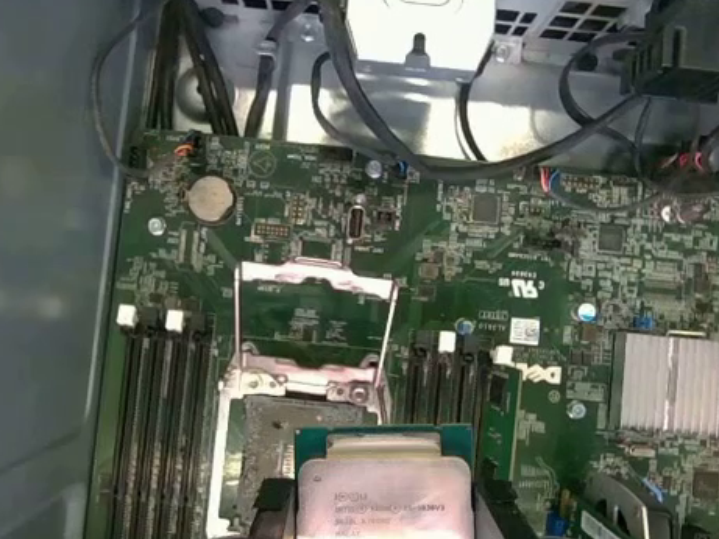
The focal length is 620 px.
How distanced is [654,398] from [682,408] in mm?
13

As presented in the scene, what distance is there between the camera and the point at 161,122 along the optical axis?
290 mm

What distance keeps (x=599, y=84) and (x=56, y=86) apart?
239mm

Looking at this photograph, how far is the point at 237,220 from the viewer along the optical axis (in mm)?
276

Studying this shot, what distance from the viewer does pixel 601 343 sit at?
279 mm

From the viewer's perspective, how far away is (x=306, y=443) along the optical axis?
0.156 m

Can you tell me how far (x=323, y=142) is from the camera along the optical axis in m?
0.293

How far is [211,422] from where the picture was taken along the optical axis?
271mm

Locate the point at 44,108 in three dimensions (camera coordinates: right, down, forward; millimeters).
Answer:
(-102, -52, 197)

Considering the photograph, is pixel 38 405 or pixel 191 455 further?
pixel 191 455

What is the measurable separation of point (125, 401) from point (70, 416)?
25mm

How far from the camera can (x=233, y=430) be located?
0.270 m

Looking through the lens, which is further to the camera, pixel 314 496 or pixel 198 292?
pixel 198 292

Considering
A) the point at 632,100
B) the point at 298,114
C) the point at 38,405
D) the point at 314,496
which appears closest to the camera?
the point at 314,496

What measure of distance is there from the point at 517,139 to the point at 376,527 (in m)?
0.203

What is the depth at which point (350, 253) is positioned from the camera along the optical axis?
0.911ft

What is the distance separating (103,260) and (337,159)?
11.2cm

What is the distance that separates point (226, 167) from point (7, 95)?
114 millimetres

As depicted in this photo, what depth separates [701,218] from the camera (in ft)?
0.925

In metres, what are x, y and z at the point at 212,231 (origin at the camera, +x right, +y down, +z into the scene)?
(-0.066, -0.017, 0.276)

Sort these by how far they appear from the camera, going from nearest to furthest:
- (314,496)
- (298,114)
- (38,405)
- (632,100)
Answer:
(314,496) → (38,405) → (632,100) → (298,114)

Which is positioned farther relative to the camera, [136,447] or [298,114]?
[298,114]

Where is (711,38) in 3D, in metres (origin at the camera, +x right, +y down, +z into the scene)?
(0.119, -0.078, 0.208)
